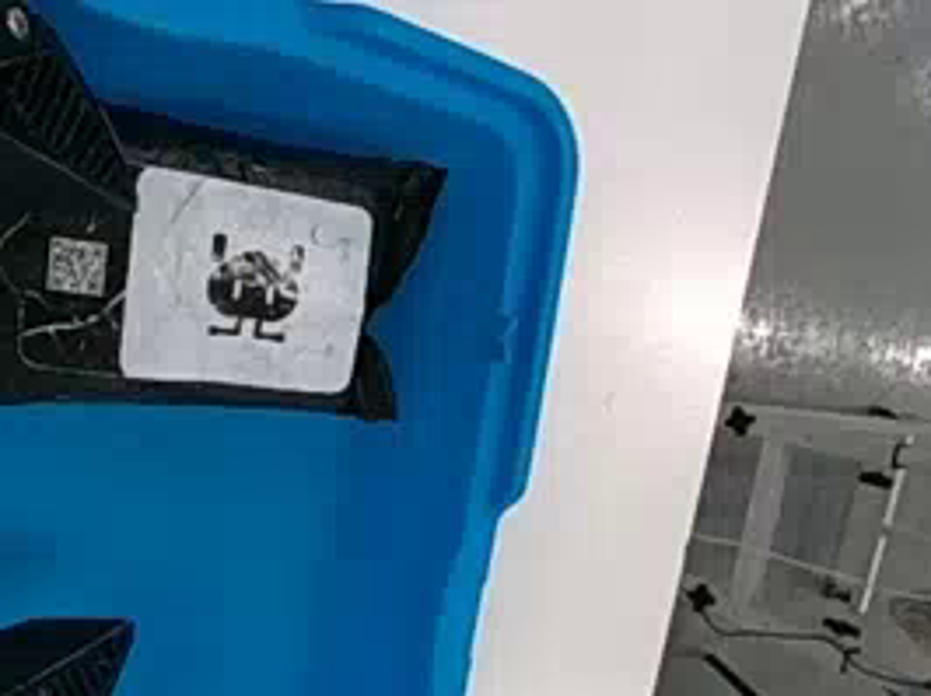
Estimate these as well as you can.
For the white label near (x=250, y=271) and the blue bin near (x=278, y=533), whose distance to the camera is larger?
The more distant is the blue bin.
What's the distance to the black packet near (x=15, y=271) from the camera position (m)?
Somewhere near 0.193 meters.
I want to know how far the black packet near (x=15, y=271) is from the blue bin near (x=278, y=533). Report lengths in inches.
That's roughly 4.9 inches.
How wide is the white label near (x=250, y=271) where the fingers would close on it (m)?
0.066 meters, roughly.
